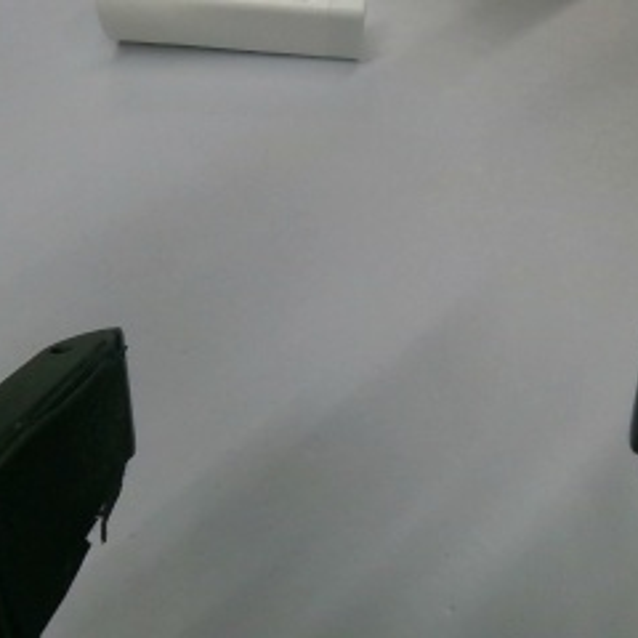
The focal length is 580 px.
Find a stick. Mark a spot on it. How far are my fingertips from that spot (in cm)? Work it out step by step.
Where the fingertips would meet: pixel (371, 357), depth ≈ 11.4 cm
Stick: pixel (232, 30), depth ≈ 19.3 cm
Forward = object depth - fingertip depth = 19.3 - 11.4 = 7.9 cm
Right of the fingertips ≈ -4.0 cm
Down from the fingertips ≈ -10.4 cm
Straight-line distance = sqrt(forward^2 + right^2 + down^2) = sqrt(7.9^2 + (-4.0)^2 + (-10.4)^2) = 13.7 cm
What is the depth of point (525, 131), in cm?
18.8
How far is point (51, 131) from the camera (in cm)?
18.7
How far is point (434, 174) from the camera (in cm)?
17.9
